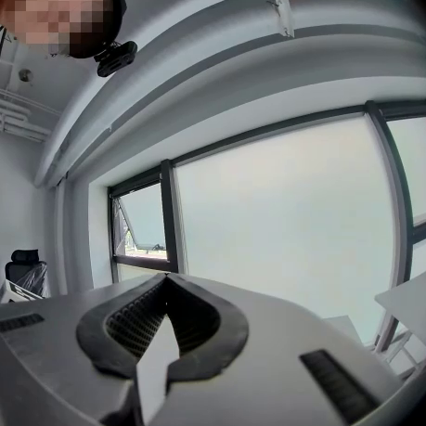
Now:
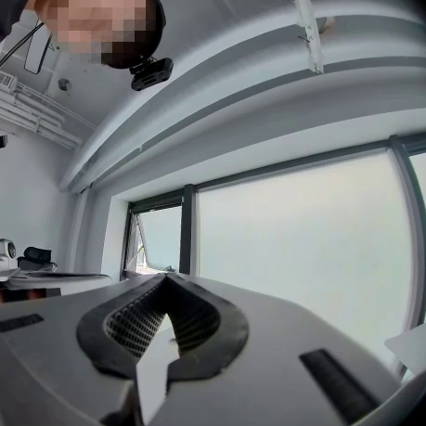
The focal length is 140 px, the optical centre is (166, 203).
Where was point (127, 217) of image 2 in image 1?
[108, 202]
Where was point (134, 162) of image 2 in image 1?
[106, 145]
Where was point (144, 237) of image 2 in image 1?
[128, 219]
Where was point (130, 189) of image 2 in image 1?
[106, 173]
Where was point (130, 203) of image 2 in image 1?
[109, 188]
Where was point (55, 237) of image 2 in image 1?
[39, 235]
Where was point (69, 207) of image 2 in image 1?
[48, 202]
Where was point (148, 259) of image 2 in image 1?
[136, 241]
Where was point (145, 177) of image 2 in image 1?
[119, 158]
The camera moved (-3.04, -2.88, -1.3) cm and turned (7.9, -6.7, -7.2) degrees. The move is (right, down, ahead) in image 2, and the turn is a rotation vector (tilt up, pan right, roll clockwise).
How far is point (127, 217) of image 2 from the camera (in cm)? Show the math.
In image 1: (108, 202)
Lens distortion: small
Corrected for the turn = (108, 202) rotated by (-7.9, 6.7, 7.2) degrees = (125, 215)
Shift in x = 125 - 127 = -2 px, too small to triangulate
Estimated depth ≈ 168.5 cm
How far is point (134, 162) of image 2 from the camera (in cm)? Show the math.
In image 1: (106, 145)
Lens distortion: too large to triangulate
Estimated depth ≈ 131.8 cm
